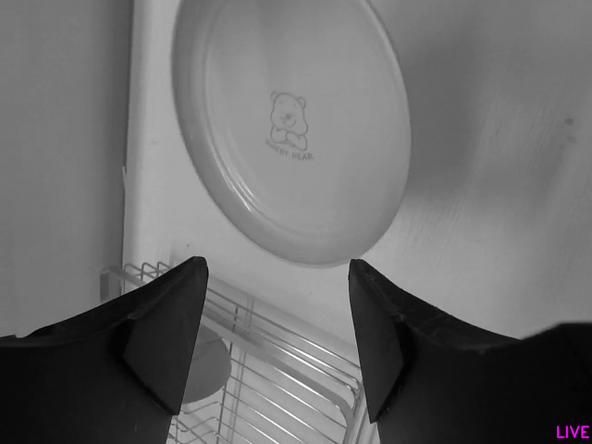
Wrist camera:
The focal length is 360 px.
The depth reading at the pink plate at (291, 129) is 245 millimeters.
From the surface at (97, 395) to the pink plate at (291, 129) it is 205 millimeters.
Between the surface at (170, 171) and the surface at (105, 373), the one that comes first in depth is the surface at (105, 373).
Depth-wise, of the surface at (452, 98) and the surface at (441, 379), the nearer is the surface at (441, 379).
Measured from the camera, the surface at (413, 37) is 349 millimeters away.
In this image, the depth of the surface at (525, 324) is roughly 338 millimeters.
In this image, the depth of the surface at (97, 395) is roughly 68 millimeters.
